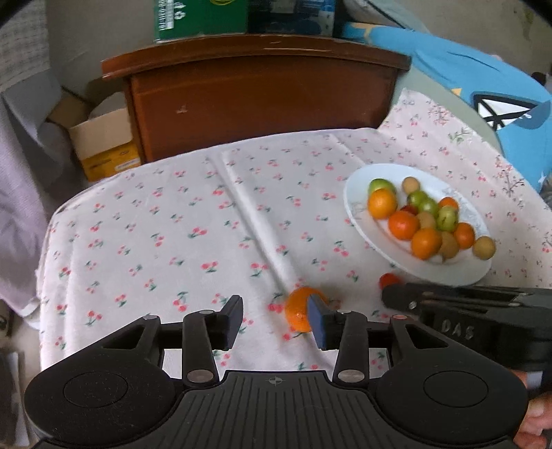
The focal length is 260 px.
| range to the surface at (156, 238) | 24 cm |
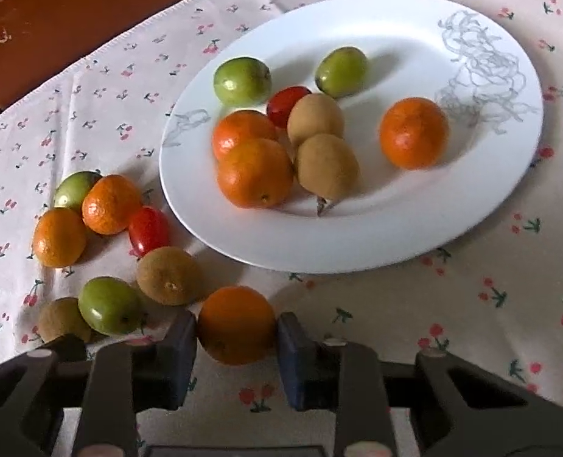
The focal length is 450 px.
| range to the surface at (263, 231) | 19 cm |
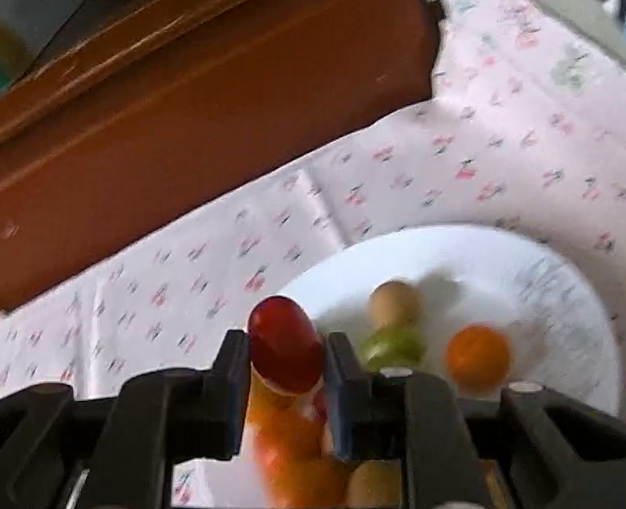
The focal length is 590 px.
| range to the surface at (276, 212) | 42 cm |
